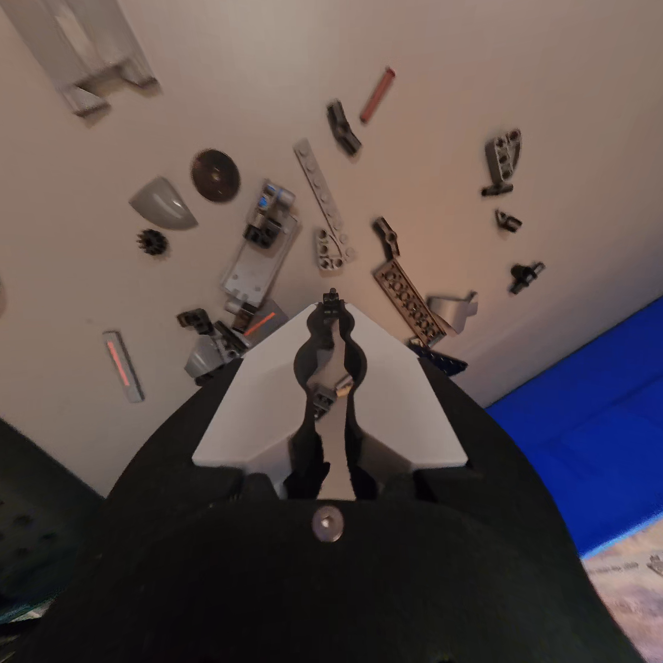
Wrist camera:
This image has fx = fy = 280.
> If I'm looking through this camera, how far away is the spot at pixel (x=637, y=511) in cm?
Around 11.8 cm
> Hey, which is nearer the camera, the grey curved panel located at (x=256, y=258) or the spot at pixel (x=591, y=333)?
The grey curved panel located at (x=256, y=258)
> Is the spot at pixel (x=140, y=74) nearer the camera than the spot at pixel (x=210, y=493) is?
No
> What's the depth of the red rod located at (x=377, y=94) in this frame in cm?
Around 13.7 cm
